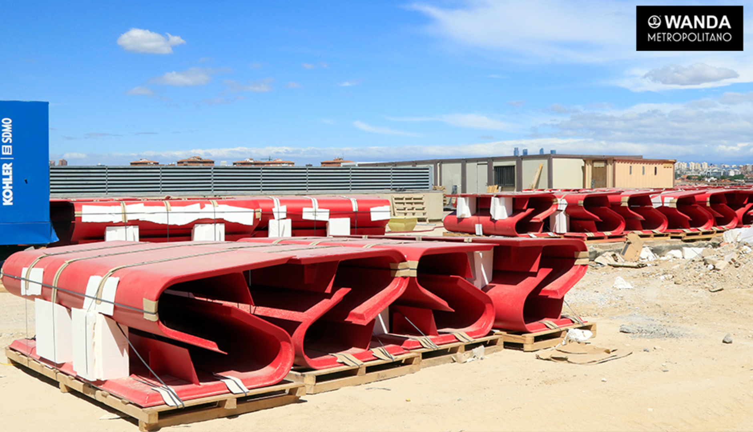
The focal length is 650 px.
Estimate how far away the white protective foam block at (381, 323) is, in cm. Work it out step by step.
Edges: (386, 307), (386, 333)
Real size: about 32.0 cm
Size in pixels = 333 - 307 = 26 px
Depth = focal length * real size / size in pixels = 650 * 32.0 / 26 = 800.0 cm
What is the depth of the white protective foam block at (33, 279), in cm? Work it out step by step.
Edges: (32, 268), (32, 295)
Real size: about 30.4 cm
Size in pixels = 295 - 268 = 27 px
Depth = focal length * real size / size in pixels = 650 * 30.4 / 27 = 731.9 cm
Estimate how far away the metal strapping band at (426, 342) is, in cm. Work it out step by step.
Edges: (411, 336), (437, 347)
Real size: about 33.1 cm
Size in pixels = sqrt((437 - 411)^2 + (347 - 336)^2) = 28 px
Depth = focal length * real size / size in pixels = 650 * 33.1 / 28 = 768.4 cm
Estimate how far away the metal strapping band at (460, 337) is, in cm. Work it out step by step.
Edges: (450, 332), (473, 340)
Real size: about 29.3 cm
Size in pixels = sqrt((473 - 450)^2 + (340 - 332)^2) = 24 px
Depth = focal length * real size / size in pixels = 650 * 29.3 / 24 = 793.5 cm
